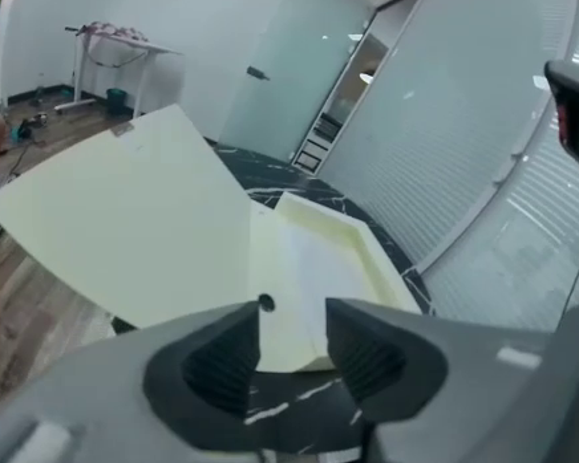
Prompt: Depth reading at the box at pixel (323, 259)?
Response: 0.382 meters

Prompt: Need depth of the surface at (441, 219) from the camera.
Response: 0.558 meters

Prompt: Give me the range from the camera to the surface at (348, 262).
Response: 0.411 meters

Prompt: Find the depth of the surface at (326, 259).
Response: 0.386 meters

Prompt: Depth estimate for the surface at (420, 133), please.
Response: 0.689 meters

